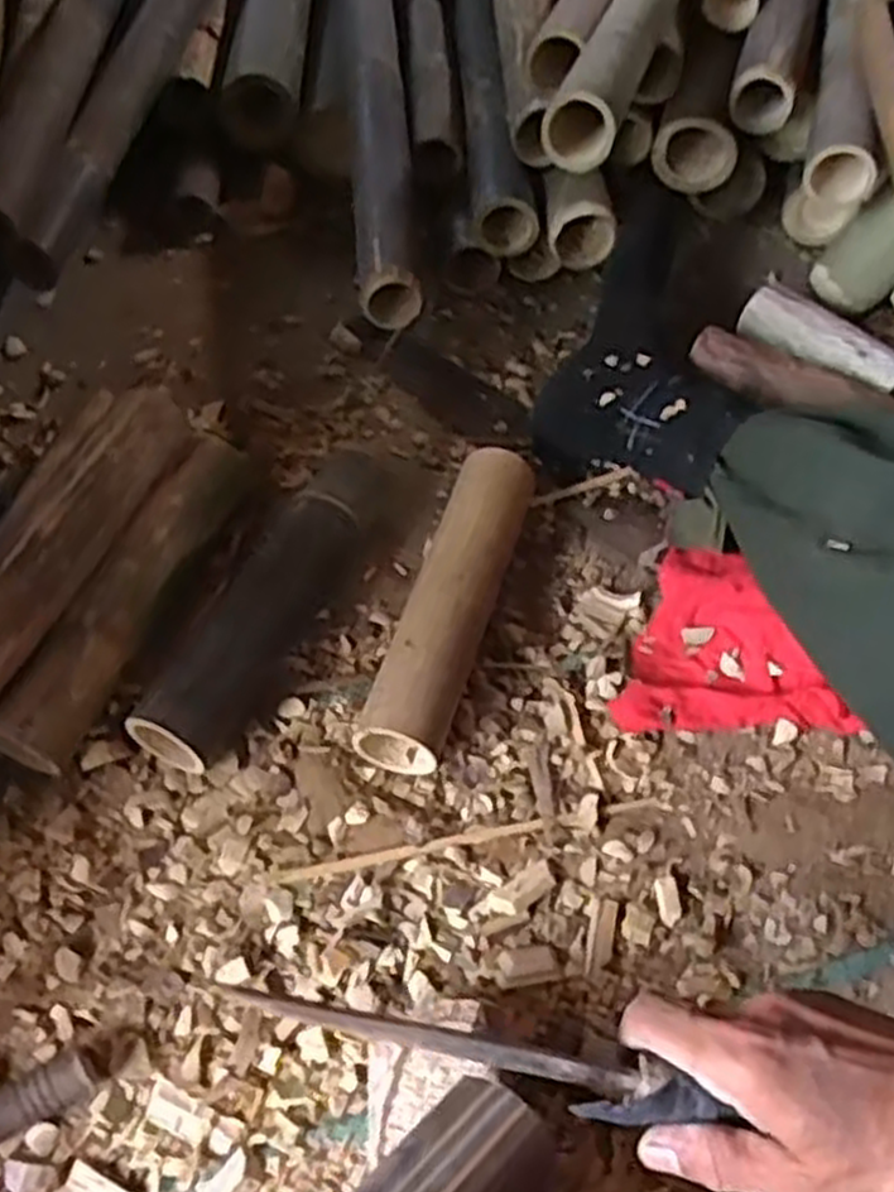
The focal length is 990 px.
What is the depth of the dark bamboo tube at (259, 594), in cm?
70.9
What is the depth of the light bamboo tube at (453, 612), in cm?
70.2
